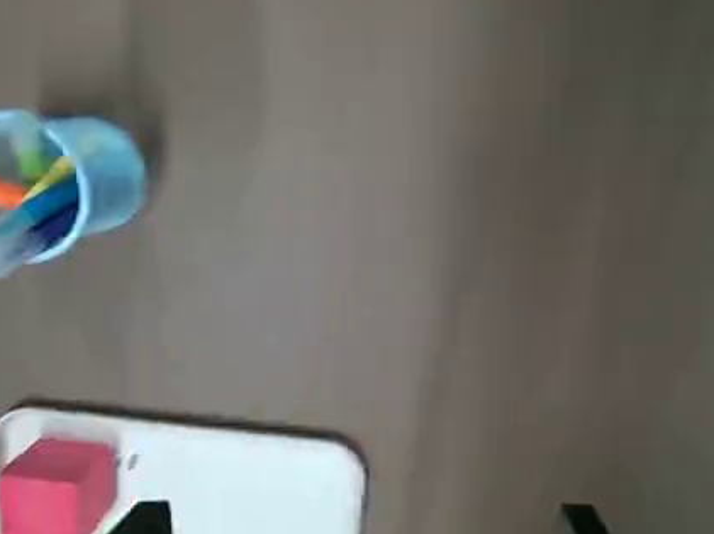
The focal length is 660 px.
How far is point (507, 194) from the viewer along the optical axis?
0.48 meters

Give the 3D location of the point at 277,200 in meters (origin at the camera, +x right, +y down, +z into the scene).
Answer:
(-0.058, -0.048, 0.498)

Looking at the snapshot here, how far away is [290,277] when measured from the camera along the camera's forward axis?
1.671 ft

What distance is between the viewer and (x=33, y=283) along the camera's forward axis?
0.53m

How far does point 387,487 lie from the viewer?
54.1 centimetres

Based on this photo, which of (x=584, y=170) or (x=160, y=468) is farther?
(x=160, y=468)

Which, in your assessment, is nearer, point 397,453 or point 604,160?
point 604,160

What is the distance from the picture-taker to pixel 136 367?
53.5 cm

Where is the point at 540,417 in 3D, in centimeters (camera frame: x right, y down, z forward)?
(14.8, 12.2, 51.8)

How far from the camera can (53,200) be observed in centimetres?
42.9

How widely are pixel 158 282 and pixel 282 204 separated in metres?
0.12

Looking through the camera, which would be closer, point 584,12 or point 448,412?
point 584,12

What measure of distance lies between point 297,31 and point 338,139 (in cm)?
7.9

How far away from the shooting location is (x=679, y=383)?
502mm

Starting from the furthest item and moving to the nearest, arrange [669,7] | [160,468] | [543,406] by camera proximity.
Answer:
[160,468] > [543,406] > [669,7]

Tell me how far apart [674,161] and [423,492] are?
327mm

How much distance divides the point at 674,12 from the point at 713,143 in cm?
9.6

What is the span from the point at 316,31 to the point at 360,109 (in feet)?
0.20

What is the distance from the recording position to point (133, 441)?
54.5 centimetres

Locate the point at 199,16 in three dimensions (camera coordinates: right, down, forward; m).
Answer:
(-0.109, -0.174, 0.475)

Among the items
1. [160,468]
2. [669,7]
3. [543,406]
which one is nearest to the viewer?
[669,7]

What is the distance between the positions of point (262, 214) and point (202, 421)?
179mm

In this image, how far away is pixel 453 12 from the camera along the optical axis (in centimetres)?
46.0
